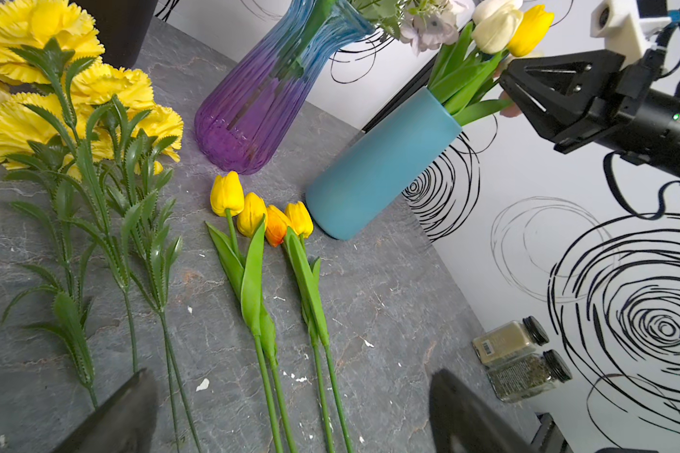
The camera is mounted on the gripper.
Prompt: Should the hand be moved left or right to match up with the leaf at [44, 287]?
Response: left

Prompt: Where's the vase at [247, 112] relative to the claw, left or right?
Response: left

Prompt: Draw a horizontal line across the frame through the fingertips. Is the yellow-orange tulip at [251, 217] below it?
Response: no

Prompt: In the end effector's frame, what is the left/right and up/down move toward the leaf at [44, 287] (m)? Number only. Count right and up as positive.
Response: -0.16, -0.05

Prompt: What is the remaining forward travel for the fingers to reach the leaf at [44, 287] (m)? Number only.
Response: 0.09

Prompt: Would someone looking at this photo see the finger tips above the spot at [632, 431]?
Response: yes

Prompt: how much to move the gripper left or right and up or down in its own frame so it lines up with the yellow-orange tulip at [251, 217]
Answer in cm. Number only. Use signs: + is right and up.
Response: -5, -9

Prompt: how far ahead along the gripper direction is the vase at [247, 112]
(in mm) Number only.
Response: 304

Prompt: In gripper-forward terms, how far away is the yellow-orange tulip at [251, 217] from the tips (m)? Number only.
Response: 0.24

